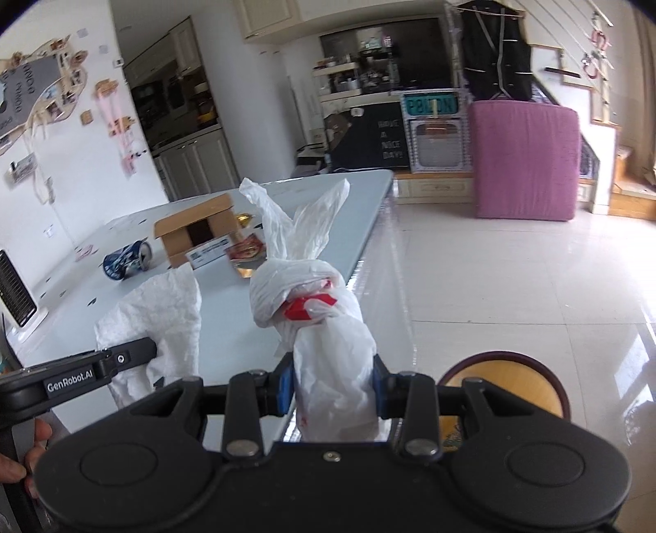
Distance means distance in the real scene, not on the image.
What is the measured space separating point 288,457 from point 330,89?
7.632ft

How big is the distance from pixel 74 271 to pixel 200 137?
82.27 inches

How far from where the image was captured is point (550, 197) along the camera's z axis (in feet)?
5.004

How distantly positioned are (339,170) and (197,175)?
4.573ft

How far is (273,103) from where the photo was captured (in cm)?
210.0

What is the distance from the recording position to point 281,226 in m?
0.168

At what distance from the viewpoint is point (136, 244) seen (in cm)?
49.6

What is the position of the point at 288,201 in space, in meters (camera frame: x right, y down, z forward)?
(-0.095, -0.172, 0.608)

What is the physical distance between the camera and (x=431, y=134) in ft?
5.780

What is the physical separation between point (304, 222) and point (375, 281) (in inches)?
11.88

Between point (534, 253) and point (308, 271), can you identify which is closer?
point (308, 271)

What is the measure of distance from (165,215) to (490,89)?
1833 millimetres

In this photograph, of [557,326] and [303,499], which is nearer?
[303,499]

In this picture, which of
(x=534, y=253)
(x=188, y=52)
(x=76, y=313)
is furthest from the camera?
(x=188, y=52)

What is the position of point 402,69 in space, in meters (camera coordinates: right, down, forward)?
(0.507, -1.630, 1.851)

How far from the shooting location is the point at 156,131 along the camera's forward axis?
2.826 meters

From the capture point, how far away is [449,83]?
1.636m

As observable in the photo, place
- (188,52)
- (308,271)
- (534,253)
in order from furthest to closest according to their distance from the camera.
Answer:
(188,52) → (534,253) → (308,271)

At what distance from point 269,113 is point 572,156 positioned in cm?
217.4

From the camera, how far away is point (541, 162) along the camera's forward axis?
4.680ft

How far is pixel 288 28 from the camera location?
5.005ft

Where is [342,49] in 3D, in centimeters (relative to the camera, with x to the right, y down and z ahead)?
(5.4, -184.9, 188.1)

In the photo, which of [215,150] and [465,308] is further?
[215,150]
